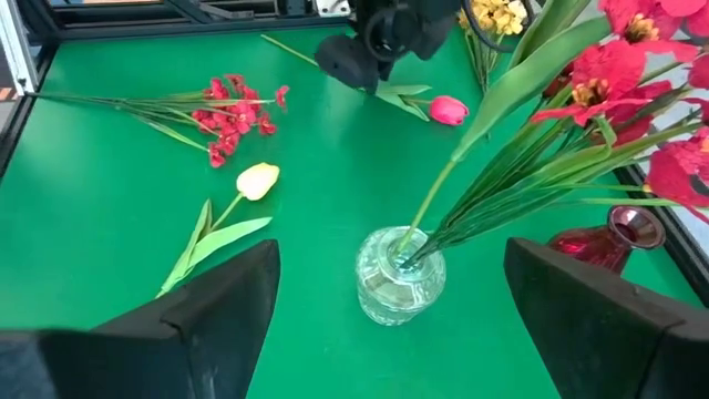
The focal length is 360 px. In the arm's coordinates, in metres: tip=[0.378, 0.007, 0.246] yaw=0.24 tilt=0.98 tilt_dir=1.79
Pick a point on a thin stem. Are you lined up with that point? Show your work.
Thin stem: pixel (229, 208)
Going straight down, the gripper lands at: (356, 385)
Gap right in the picture ≈ -0.141 m
Gap up in the picture ≈ 0.172 m
Picture right, in the arm's axes = (cos(yaw), sin(yaw)) = (cos(0.24), sin(0.24)) = (0.971, 0.238)
Picture up, in the arm's axes = (-sin(yaw), cos(yaw)) = (-0.238, 0.971)
Move = gap right · picture right + gap up · picture up = -0.141 · (0.971, 0.238) + 0.172 · (-0.238, 0.971) = (-0.178, 0.133) m
New position = tip + move = (0.378, 0.007) + (-0.178, 0.133) = (0.200, 0.140) m
Length of the move = √((-0.178)² + 0.133²) = 0.222 m
Lined up (within 0.02 m)? 0.222 ≥ 0.02, so no
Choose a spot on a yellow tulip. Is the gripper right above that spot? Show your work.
Yellow tulip: pixel (257, 178)
Going straight down, the gripper lands at: (356, 385)
Gap right in the picture ≈ -0.111 m
Gap up in the picture ≈ 0.201 m
Picture right, in the arm's axes = (cos(yaw), sin(yaw)) = (cos(0.24), sin(0.24)) = (0.971, 0.238)
Picture up, in the arm's axes = (-sin(yaw), cos(yaw)) = (-0.238, 0.971)
Move = gap right · picture right + gap up · picture up = -0.111 · (0.971, 0.238) + 0.201 · (-0.238, 0.971) = (-0.156, 0.169) m
New position = tip + move = (0.378, 0.007) + (-0.156, 0.169) = (0.222, 0.176) m
Length of the move = √((-0.156)² + 0.169²) = 0.230 m
Lined up (within 0.02 m)? 0.230 ≥ 0.02, so no
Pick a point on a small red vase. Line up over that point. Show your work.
Small red vase: pixel (599, 245)
Going straight down, the gripper lands at: (356, 385)
Gap right in the picture ≈ 0.211 m
Gap up in the picture ≈ 0.100 m
Picture right, in the arm's axes = (cos(yaw), sin(yaw)) = (cos(0.24), sin(0.24)) = (0.971, 0.238)
Picture up, in the arm's axes = (-sin(yaw), cos(yaw)) = (-0.238, 0.971)
Move = gap right · picture right + gap up · picture up = 0.211 · (0.971, 0.238) + 0.100 · (-0.238, 0.971) = (0.181, 0.147) m
New position = tip + move = (0.378, 0.007) + (0.181, 0.147) = (0.559, 0.154) m
Length of the move = √(0.181² + 0.147²) = 0.233 m
Lined up before moving (within 0.02 m)? 0.233 ≥ 0.02, so no
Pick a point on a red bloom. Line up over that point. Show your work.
Red bloom: pixel (609, 67)
Going straight down, the gripper lands at: (356, 385)
Gap right in the picture ≈ 0.074 m
Gap up in the picture ≈ 0.055 m
Picture right, in the arm's axes = (cos(yaw), sin(yaw)) = (cos(0.24), sin(0.24)) = (0.971, 0.238)
Picture up, in the arm's axes = (-sin(yaw), cos(yaw)) = (-0.238, 0.971)
Move = gap right · picture right + gap up · picture up = 0.074 · (0.971, 0.238) + 0.055 · (-0.238, 0.971) = (0.059, 0.071) m
New position = tip + move = (0.378, 0.007) + (0.059, 0.071) = (0.437, 0.078) m
Length of the move = √(0.059² + 0.071²) = 0.092 m
Lined up before moving (within 0.02 m)? 0.092 ≥ 0.02, so no
